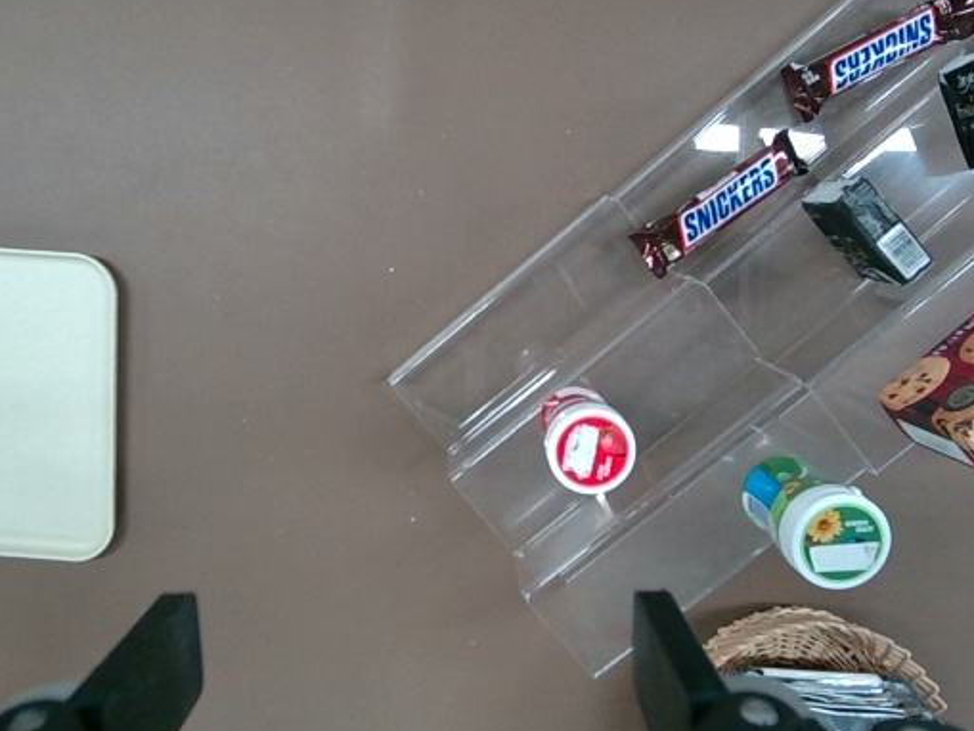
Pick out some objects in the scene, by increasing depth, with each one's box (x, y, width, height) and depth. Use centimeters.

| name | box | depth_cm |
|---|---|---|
| white green-labeled bottle | [742, 455, 150, 134] | 37.3 |
| white red-labeled bottle | [542, 387, 95, 109] | 41.1 |
| chocolate bar | [802, 178, 130, 107] | 48.2 |
| chocolate bar | [631, 130, 177, 147] | 52.1 |
| round wicker basket | [704, 607, 243, 107] | 59.8 |

